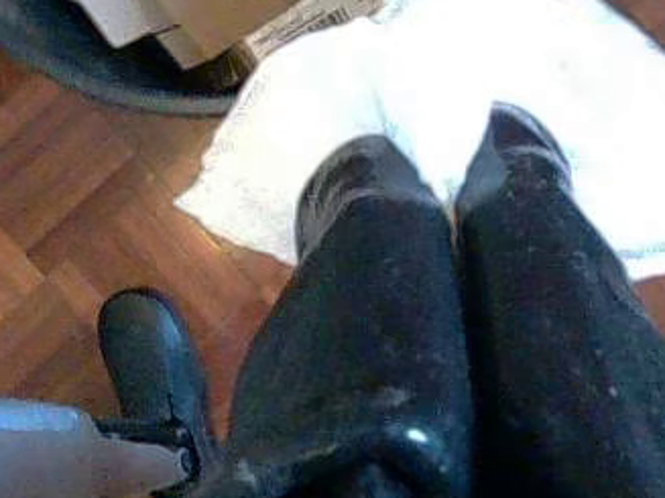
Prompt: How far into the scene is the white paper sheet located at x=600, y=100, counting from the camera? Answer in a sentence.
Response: The range from the camera to the white paper sheet located at x=600, y=100 is 4.1 inches.

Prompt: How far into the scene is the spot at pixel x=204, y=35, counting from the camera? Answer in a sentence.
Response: The range from the camera to the spot at pixel x=204, y=35 is 18.9 inches.

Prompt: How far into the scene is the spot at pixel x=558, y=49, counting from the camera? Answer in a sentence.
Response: The range from the camera to the spot at pixel x=558, y=49 is 4.1 inches.

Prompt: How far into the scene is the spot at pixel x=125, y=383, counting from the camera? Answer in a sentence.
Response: The range from the camera to the spot at pixel x=125, y=383 is 26.3 inches.

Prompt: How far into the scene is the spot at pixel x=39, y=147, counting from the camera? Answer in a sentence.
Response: The range from the camera to the spot at pixel x=39, y=147 is 26.4 inches.

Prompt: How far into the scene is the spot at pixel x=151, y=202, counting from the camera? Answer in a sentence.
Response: The range from the camera to the spot at pixel x=151, y=202 is 26.1 inches.

